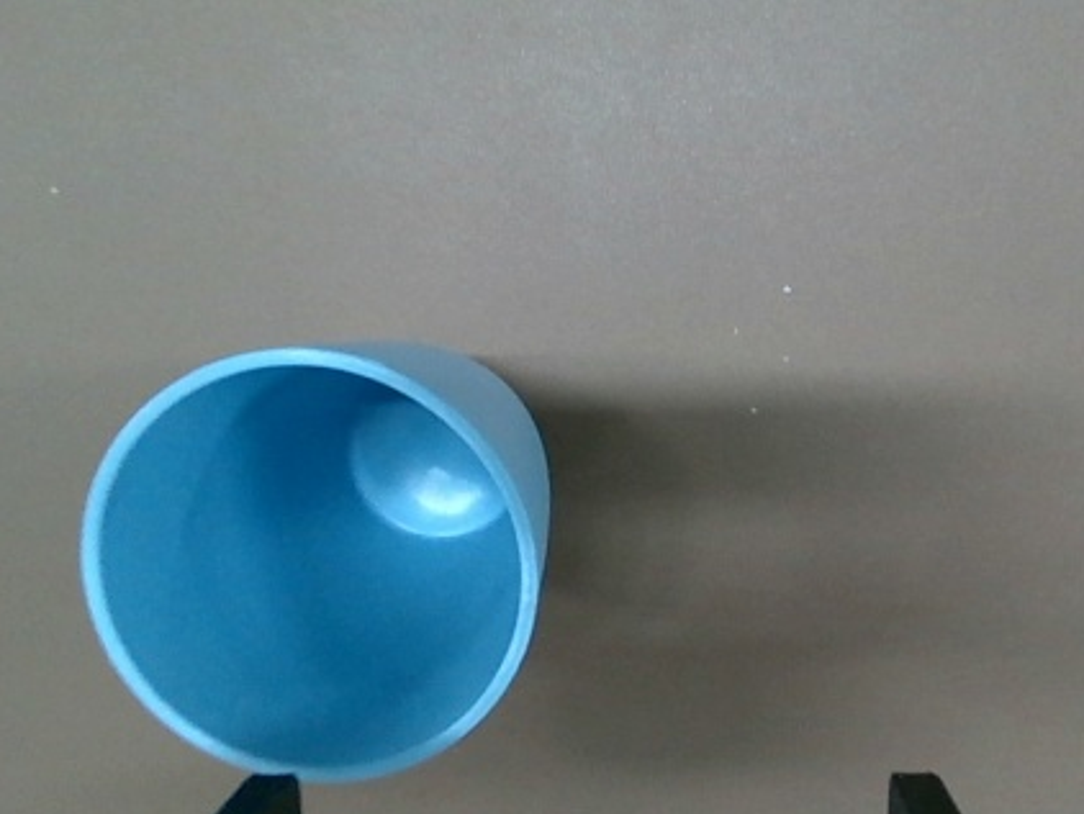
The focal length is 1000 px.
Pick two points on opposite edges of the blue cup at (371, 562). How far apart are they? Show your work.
True size ≈ 8.1 cm
Opposite edges: (83, 562), (543, 562)
Size in the image = 543 - 83 = 460 px
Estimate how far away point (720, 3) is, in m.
0.244
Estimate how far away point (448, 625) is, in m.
0.240
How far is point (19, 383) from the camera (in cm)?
25.8
